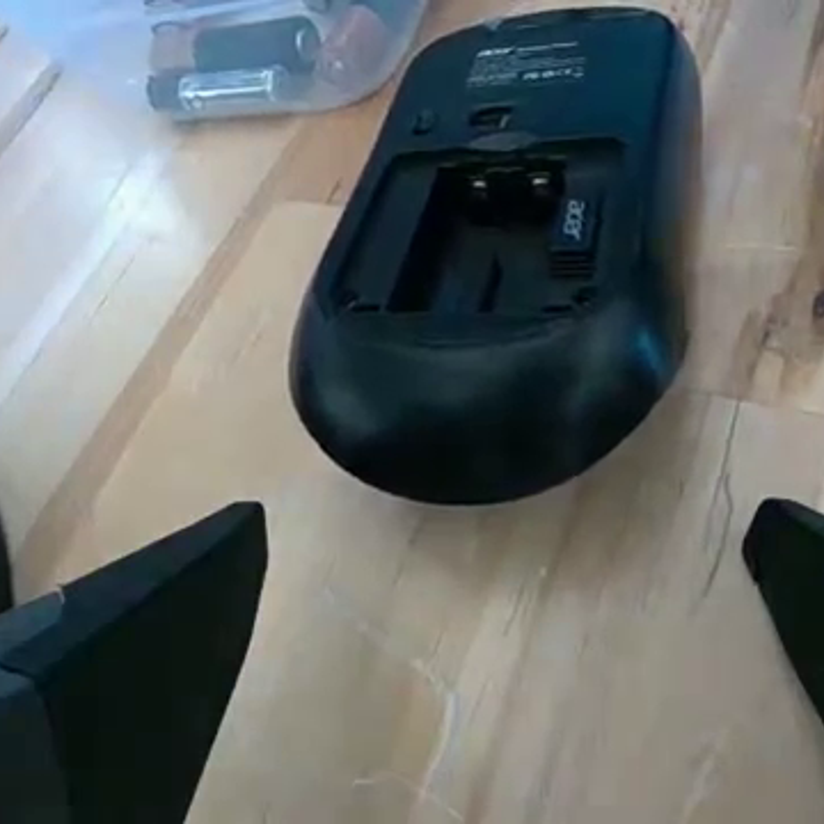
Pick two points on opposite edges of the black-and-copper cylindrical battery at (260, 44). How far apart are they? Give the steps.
Physical span: about 3.2 cm
Opposite edges: (195, 44), (319, 44)
Span in pixels = 319 - 195 = 124 px
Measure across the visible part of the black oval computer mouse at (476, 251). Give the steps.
Physical span: about 5.7 cm
Opposite edges: (330, 241), (683, 266)
Span in pixels = sqrt((683 - 330)^2 + (266 - 241)^2) = 354 px
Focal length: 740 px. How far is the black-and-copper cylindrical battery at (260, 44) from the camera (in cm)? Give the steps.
Distance = focal length * physical span / span in pixels = 740 * 3.2 / 124 = 19.1 cm
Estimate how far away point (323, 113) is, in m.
0.199
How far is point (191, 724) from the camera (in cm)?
8.2
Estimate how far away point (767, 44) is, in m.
0.162
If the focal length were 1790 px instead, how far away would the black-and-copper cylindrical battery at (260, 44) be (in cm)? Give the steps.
Distance = focal length * physical span / span in pixels = 1790 * 3.2 / 124 = 46.2 cm
